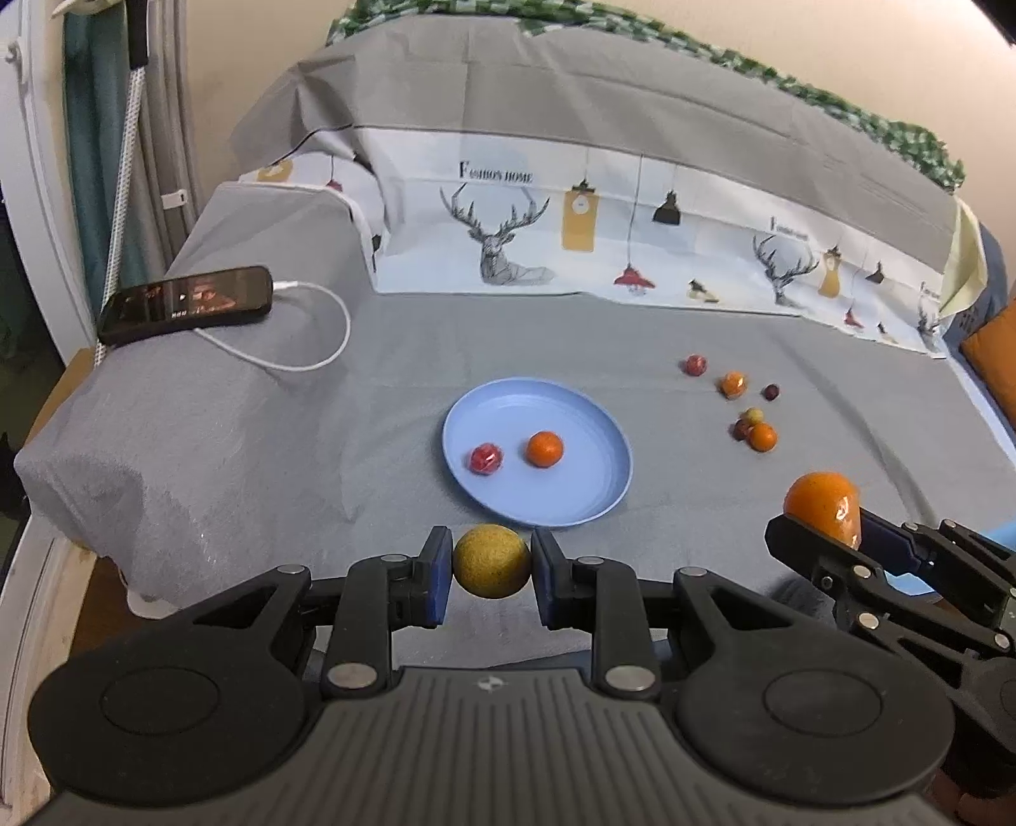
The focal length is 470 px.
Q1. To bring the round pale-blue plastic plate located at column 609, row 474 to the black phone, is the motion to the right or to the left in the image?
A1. Left.

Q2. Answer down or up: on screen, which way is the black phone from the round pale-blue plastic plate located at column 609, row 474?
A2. Up.

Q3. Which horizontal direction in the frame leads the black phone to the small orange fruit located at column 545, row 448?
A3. Right.

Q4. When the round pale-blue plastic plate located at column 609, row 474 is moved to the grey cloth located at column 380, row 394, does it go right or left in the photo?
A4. Left.

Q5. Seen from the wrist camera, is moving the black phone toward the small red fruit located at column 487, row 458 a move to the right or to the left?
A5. Right.

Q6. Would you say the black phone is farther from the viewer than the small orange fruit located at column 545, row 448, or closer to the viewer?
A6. Closer.

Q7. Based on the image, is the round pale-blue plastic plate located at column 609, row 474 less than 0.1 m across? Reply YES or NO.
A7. NO.

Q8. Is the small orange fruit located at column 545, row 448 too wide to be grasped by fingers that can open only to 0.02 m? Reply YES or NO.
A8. YES.

